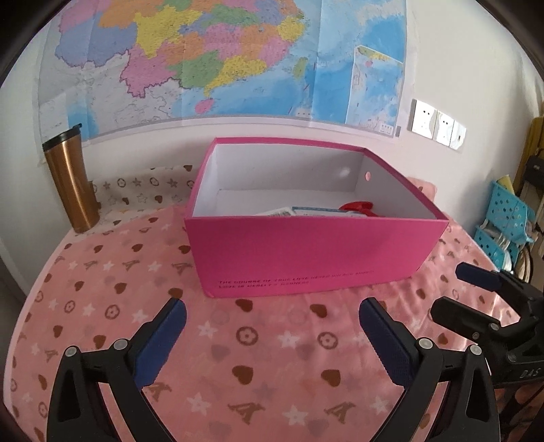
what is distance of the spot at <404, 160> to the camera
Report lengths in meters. 0.420 m
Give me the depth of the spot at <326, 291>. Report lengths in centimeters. 23.5 cm
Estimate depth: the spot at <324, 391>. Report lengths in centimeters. 14.4 cm
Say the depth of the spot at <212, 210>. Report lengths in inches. 11.9 in
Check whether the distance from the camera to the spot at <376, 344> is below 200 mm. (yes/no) Yes
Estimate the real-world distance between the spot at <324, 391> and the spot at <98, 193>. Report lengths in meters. 0.516 m
